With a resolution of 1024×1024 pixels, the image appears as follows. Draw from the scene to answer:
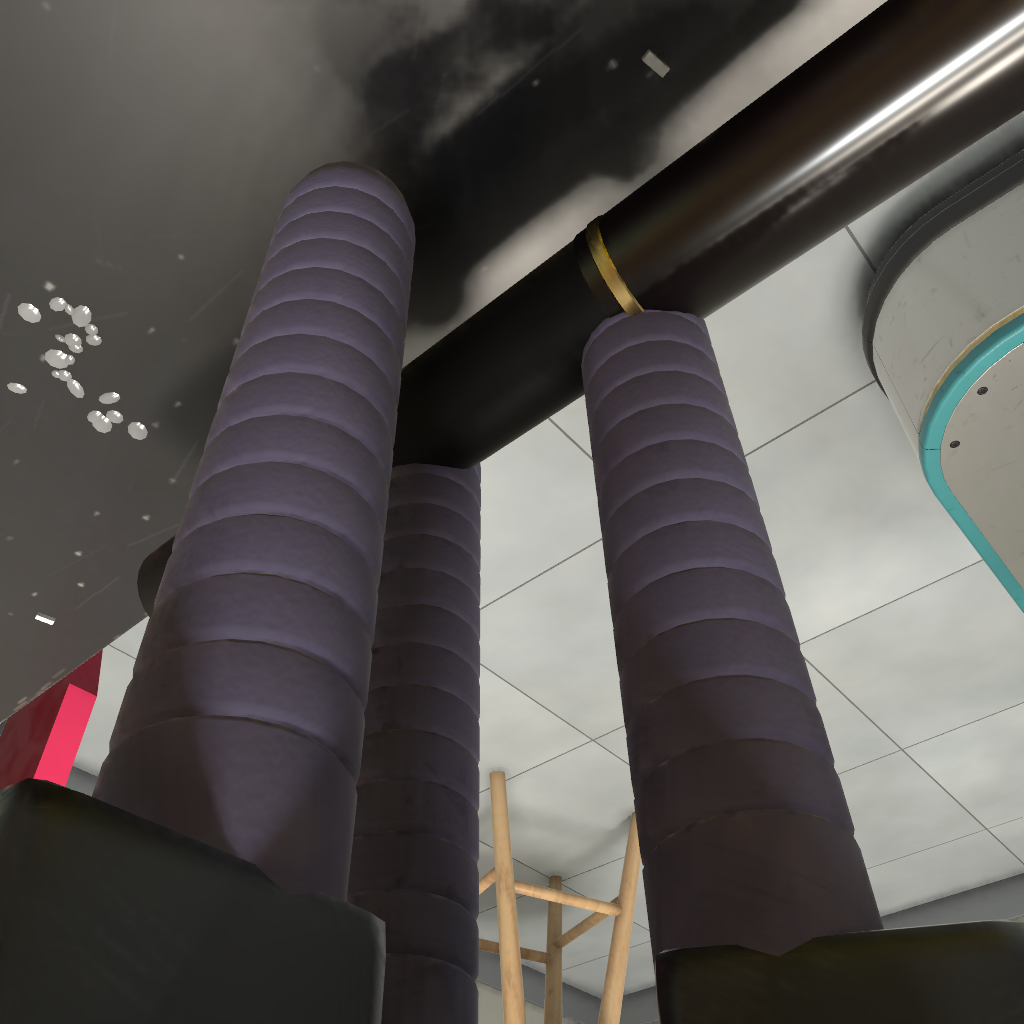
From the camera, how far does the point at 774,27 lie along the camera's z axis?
134 mm

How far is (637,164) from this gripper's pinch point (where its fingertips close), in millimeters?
37

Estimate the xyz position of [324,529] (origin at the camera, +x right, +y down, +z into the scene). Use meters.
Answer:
(-0.014, 0.001, 0.073)

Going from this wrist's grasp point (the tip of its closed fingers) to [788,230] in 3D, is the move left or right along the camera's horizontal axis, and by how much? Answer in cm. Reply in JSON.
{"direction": "right", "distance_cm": 3.8}

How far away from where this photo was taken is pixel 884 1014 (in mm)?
59

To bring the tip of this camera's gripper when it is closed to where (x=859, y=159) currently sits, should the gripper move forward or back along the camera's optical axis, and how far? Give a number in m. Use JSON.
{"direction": "back", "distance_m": 0.035}

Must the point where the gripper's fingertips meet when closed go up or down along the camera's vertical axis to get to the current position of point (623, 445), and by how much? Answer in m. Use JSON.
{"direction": "down", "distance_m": 0.022}

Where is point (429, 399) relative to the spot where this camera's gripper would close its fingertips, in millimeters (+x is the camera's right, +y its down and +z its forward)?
(-6, 13, -7)

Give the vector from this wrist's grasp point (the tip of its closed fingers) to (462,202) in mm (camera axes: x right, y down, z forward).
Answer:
(-2, -21, 13)

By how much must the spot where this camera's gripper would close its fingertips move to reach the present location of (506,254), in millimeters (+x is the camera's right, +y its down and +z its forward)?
(5, -14, 20)

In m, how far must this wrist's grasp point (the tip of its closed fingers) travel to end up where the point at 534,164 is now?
0.03

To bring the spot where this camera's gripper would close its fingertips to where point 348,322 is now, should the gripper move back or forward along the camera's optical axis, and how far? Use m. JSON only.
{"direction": "back", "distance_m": 0.046}

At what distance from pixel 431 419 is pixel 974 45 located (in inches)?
2.99

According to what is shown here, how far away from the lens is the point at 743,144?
108mm

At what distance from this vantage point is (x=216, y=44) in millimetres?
134

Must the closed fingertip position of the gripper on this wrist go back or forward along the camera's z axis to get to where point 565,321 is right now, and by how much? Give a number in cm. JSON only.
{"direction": "back", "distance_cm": 1.8}

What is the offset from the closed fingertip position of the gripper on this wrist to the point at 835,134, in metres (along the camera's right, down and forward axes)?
(0.041, -0.012, -0.035)

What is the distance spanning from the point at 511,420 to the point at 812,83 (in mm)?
54

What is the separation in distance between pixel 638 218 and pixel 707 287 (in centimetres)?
1.2

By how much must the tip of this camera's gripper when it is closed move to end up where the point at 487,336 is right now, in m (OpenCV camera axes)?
(0.002, 0.005, -0.012)
